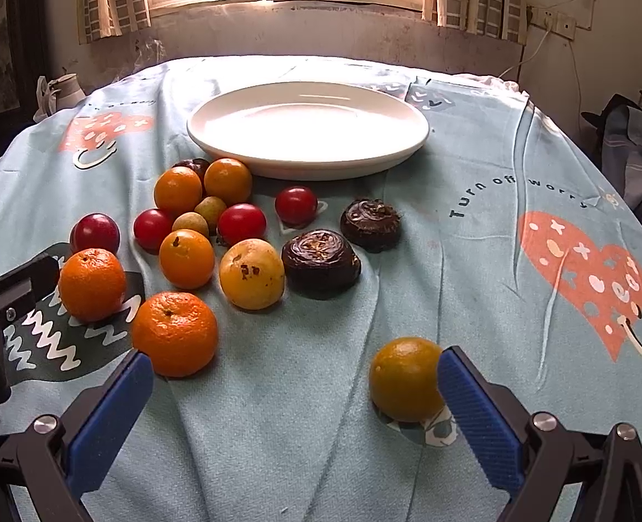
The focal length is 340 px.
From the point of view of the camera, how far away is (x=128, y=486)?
0.105 metres

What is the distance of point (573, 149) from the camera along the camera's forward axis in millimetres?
400

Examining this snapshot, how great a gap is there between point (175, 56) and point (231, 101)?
39.55 inches

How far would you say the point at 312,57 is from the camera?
65.1 centimetres

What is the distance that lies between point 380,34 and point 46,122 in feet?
3.343

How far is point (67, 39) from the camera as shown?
982 mm

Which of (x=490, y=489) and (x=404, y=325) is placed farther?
(x=404, y=325)

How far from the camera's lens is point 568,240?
0.228 m

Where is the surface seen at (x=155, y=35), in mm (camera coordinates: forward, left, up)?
(1004, 635, 885)

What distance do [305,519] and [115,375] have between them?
9.0cm

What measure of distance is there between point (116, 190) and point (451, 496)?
0.345m

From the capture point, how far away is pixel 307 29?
97.6 centimetres

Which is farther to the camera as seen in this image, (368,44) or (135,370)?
(368,44)

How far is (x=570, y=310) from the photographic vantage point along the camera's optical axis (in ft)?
0.587

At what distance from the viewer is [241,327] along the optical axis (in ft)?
0.590

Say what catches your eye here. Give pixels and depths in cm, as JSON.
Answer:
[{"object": "yellow spotted fruit", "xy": [252, 272], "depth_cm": 17.2}, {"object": "white plate", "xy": [307, 126], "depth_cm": 36.7}, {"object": "light blue printed cloth", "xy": [494, 280], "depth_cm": 20.3}, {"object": "lone greenish-orange citrus", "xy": [403, 378], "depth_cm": 13.4}]

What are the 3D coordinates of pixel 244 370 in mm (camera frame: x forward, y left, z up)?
(163, 38, -56)

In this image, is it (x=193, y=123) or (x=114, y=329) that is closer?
(x=114, y=329)
